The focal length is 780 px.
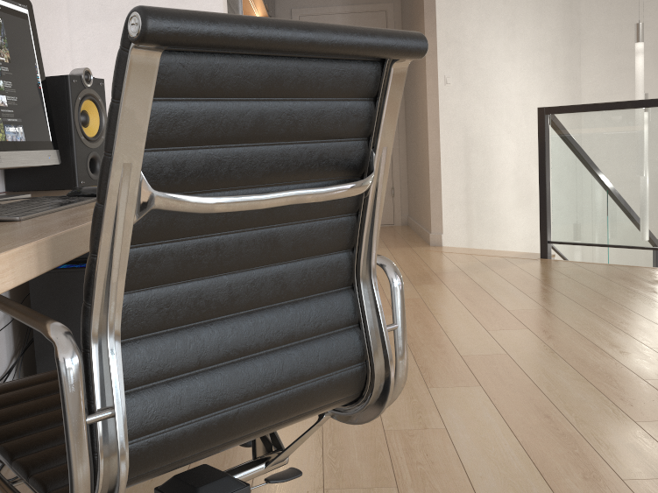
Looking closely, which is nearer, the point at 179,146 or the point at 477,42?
the point at 179,146

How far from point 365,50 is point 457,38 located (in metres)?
5.34

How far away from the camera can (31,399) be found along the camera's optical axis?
47.5 inches

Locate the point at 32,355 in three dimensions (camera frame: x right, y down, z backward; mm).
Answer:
(-940, 345, -2427)

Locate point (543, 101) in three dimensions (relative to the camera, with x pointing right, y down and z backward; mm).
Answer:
(1912, -1300, -7024)

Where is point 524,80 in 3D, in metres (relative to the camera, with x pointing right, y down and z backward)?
(1.68, -1.44, -6.77)

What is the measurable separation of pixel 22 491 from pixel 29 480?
110cm

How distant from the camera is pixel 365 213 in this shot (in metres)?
1.15

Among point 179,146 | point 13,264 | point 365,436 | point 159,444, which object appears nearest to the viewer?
point 13,264

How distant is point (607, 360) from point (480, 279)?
172 cm

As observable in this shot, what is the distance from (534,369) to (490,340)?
43 cm

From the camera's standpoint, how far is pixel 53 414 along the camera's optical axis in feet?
3.79

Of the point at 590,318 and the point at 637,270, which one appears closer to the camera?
the point at 590,318

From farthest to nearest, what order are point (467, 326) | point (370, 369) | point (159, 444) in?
1. point (467, 326)
2. point (370, 369)
3. point (159, 444)

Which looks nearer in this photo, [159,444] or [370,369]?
[159,444]

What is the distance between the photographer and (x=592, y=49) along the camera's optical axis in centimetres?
745

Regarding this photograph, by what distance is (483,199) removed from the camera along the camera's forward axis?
6.43 m

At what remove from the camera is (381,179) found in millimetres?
1141

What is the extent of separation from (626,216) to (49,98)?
3.77 meters

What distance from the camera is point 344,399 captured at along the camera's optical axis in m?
1.20

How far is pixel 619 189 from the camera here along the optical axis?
16.0 ft

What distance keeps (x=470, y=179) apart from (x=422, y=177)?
40 cm

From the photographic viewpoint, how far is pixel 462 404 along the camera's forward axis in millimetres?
2498
